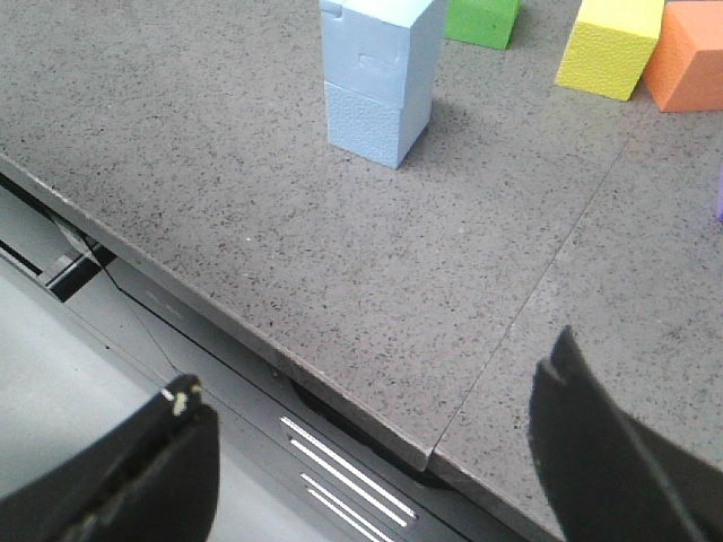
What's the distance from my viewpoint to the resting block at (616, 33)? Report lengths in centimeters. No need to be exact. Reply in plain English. I'd say 42 centimetres.
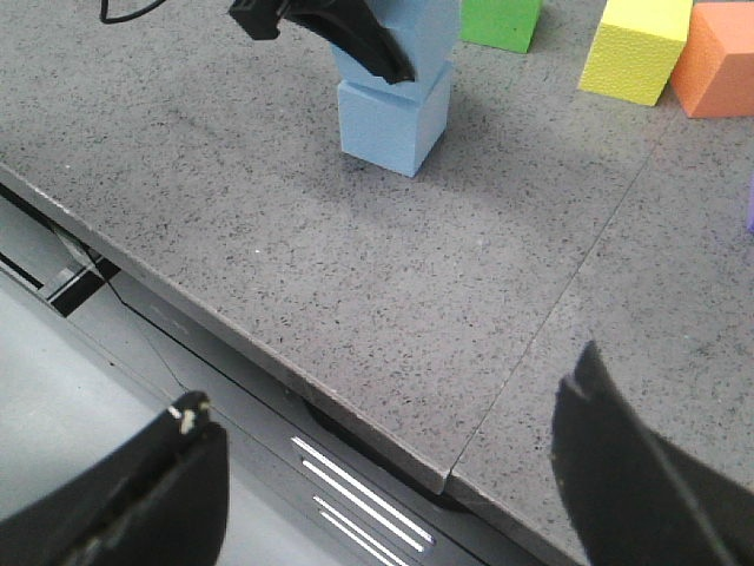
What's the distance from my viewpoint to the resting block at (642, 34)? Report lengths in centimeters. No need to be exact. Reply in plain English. I'd say 42 centimetres.
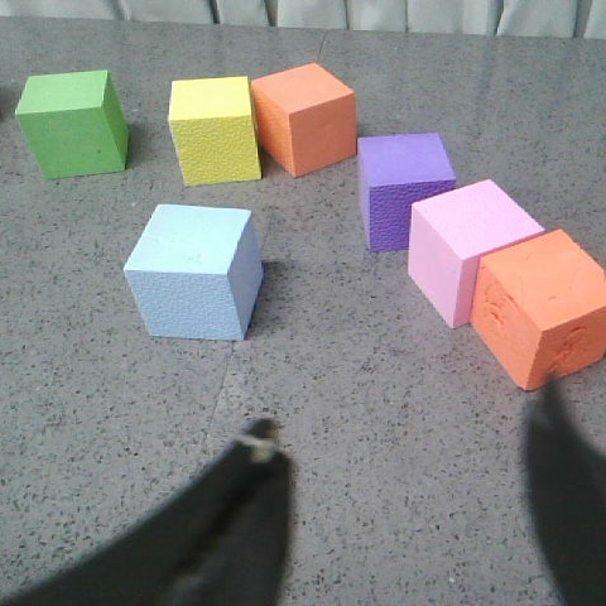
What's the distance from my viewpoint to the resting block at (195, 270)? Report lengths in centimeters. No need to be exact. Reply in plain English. I'd say 35 centimetres.
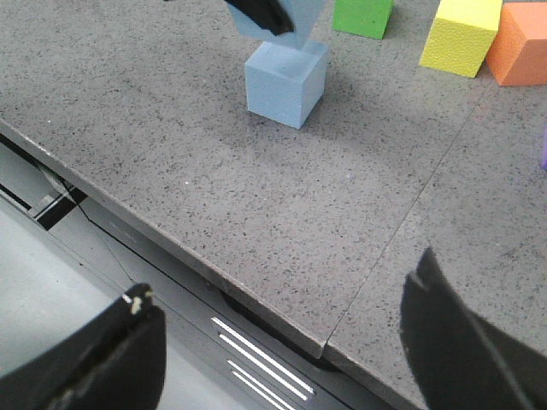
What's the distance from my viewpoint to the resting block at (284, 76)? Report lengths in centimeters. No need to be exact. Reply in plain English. I'd say 37 centimetres.
